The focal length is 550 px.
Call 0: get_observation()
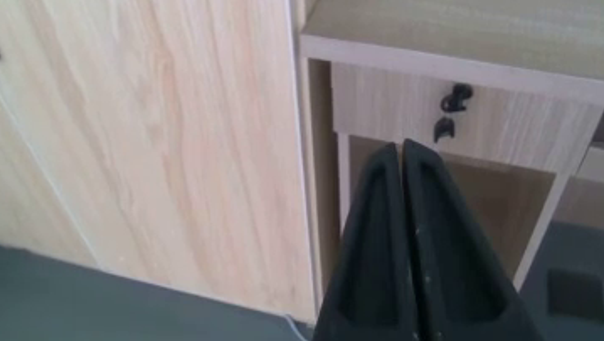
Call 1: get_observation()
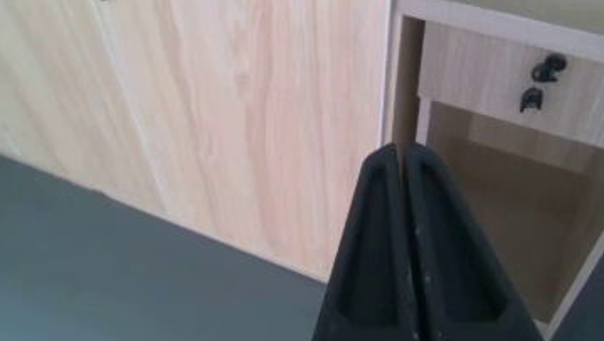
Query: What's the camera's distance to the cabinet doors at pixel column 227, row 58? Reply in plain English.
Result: Measured from the camera, the cabinet doors at pixel column 227, row 58 are 72.0 cm away.
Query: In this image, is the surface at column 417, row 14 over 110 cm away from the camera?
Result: Nope.
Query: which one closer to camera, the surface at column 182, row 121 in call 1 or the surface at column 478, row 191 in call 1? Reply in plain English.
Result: In the depth comparison of the surface at column 182, row 121 in call 1 and the surface at column 478, row 191 in call 1, the closer one is the surface at column 182, row 121 in call 1.
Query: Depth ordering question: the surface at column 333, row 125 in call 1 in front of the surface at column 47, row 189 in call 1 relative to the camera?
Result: Yep.
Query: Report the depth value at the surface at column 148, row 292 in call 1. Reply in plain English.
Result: Looking through the camera, the surface at column 148, row 292 in call 1 is about 105.6 cm away.
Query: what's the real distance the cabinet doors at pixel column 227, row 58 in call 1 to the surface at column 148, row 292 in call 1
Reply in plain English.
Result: From the cabinet doors at pixel column 227, row 58 in call 1 to the surface at column 148, row 292 in call 1 it is 53.6 cm.
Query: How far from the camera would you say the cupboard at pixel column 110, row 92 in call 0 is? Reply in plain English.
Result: The z-distance from the camera to the cupboard at pixel column 110, row 92 in call 0 is 68.9 cm.
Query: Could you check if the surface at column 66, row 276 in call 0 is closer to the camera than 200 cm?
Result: Yep.
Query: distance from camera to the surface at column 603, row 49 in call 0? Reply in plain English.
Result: The image puts the surface at column 603, row 49 in call 0 at a depth of 52.5 cm.
